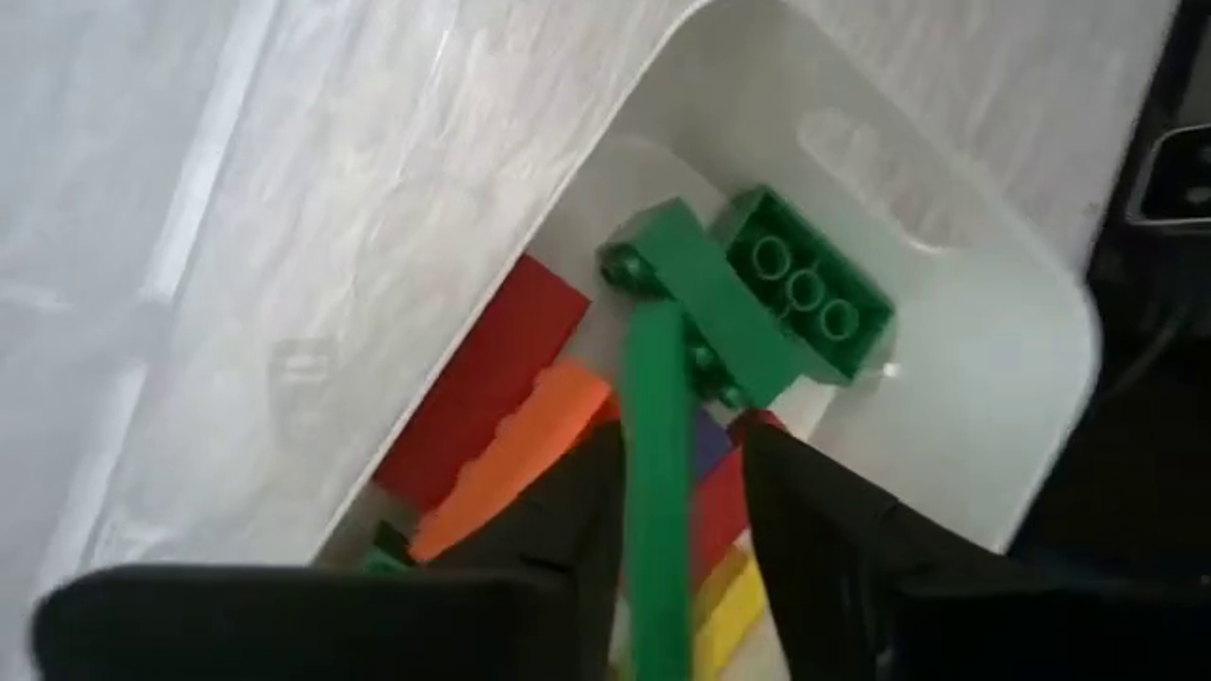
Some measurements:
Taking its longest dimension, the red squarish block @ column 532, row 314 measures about 7.5 cm.
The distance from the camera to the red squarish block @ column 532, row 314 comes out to 17.6 cm.
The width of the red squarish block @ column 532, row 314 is 2.2 cm.
